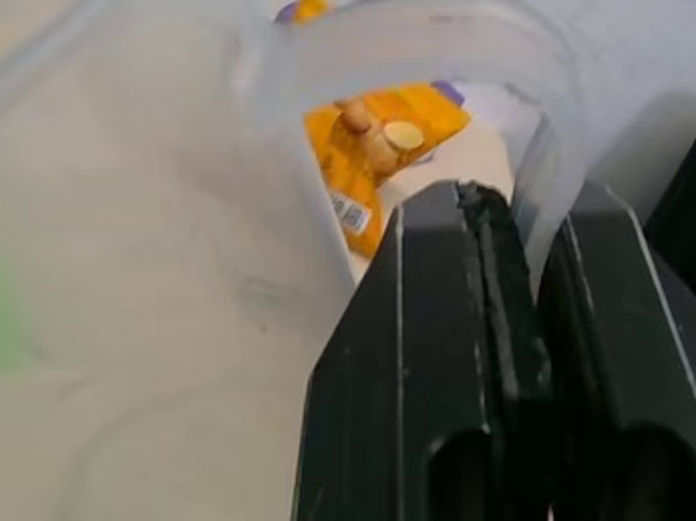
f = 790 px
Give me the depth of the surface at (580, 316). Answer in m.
The surface at (580, 316) has a depth from the camera of 0.063m.
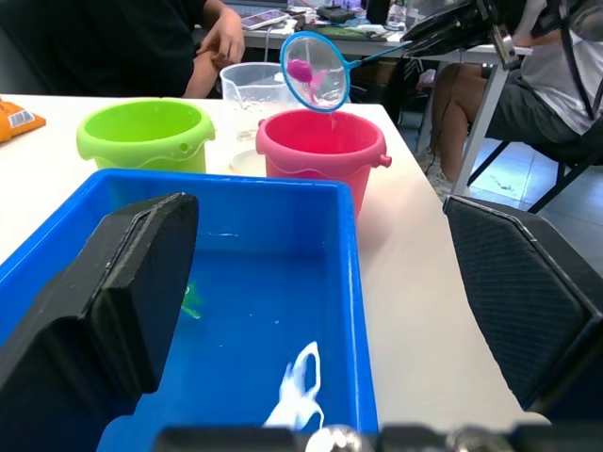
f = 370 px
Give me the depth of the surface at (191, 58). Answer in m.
The surface at (191, 58) has a depth from the camera of 0.924m.
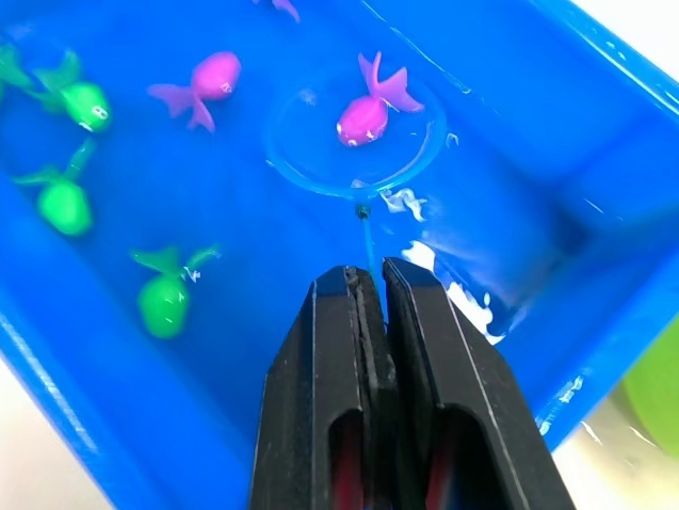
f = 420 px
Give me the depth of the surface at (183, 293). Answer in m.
The surface at (183, 293) has a depth from the camera of 0.156m.
